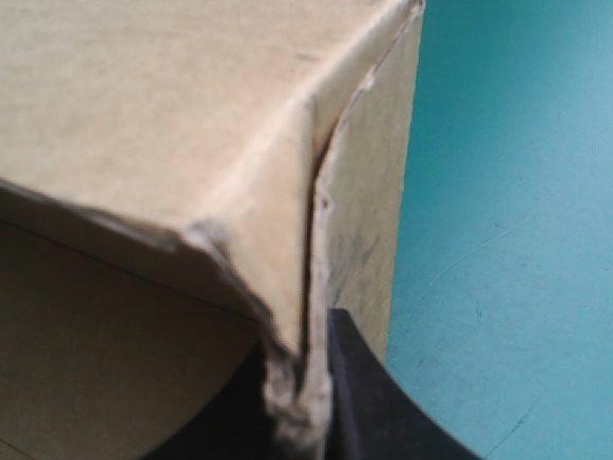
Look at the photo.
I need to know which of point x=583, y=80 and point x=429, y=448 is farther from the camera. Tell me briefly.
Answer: Checking point x=583, y=80 against point x=429, y=448, the farther from the camera turns out to be point x=583, y=80.
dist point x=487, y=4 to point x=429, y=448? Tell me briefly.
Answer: Point x=487, y=4 and point x=429, y=448 sit about 413 millimeters from each other.
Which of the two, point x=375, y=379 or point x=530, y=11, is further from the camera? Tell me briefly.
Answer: Between point x=375, y=379 and point x=530, y=11, the more distant from the lens is point x=530, y=11.
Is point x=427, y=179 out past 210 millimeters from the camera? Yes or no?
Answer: yes
